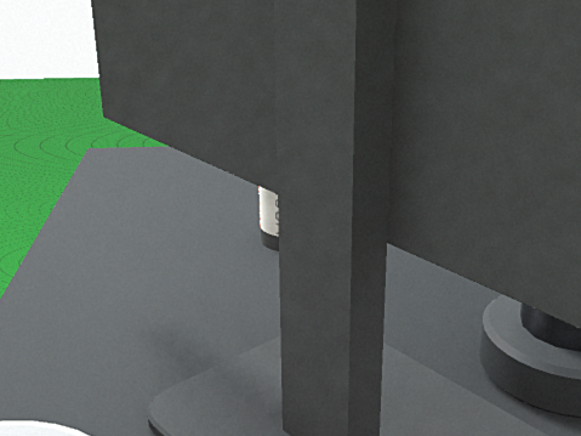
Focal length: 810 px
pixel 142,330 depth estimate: 0.60 m.
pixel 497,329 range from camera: 0.53 m.
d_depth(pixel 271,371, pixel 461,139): 0.19 m.
